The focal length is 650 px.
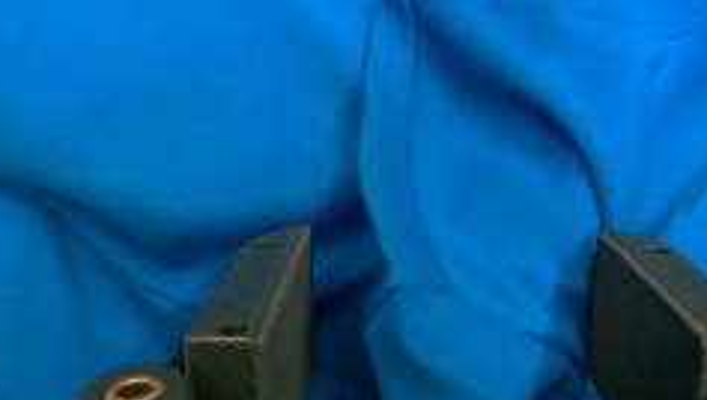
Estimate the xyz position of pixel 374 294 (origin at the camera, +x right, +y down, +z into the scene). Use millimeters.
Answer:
(3, 14, 97)

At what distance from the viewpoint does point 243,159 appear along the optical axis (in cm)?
10.4

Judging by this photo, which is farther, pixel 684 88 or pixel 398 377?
pixel 684 88

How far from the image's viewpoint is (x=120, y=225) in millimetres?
99

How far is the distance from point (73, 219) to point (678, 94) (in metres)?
0.110

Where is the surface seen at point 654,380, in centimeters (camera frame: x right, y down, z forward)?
(3.6, 2.1, 7.3)

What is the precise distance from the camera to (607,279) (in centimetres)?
9.0

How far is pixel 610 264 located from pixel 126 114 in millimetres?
77

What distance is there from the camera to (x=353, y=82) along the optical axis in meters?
0.110

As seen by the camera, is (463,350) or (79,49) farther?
(79,49)

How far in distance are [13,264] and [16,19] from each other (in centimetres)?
4.2

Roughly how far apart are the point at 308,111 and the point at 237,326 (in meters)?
0.047

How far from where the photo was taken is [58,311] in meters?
0.097

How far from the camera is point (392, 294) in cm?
9.2

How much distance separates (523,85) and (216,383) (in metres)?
0.067

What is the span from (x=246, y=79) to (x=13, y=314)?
51 millimetres

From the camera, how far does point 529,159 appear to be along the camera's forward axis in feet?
0.339

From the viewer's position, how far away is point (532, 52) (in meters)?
0.108

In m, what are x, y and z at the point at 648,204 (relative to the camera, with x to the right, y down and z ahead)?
(0.051, 0.001, 0.109)

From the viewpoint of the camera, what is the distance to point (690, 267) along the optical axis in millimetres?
82

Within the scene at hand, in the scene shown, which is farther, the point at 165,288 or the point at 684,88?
the point at 684,88
